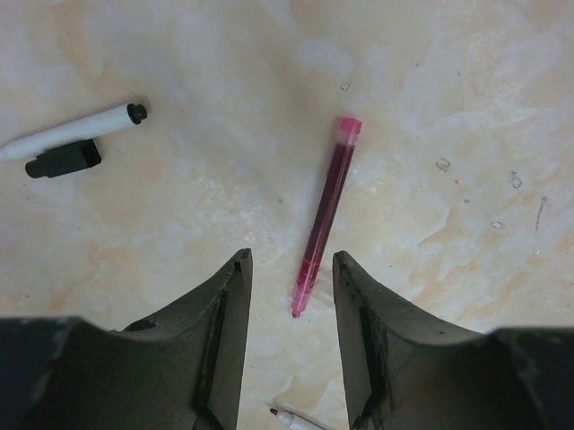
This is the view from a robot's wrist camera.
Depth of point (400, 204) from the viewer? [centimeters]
Point (400, 204) is at a depth of 18.0 centimeters.
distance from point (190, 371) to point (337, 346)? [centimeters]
distance from point (190, 371) to point (337, 346) is roughly 17.4 centimeters
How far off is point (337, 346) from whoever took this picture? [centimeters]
From where the picture was taken, point (337, 346) is about 22.1 centimeters away.
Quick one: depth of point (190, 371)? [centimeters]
The depth of point (190, 371) is 6.3 centimeters.
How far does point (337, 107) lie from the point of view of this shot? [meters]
The distance between the lens and point (337, 107) is 0.161 meters.
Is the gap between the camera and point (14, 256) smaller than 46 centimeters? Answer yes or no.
Yes
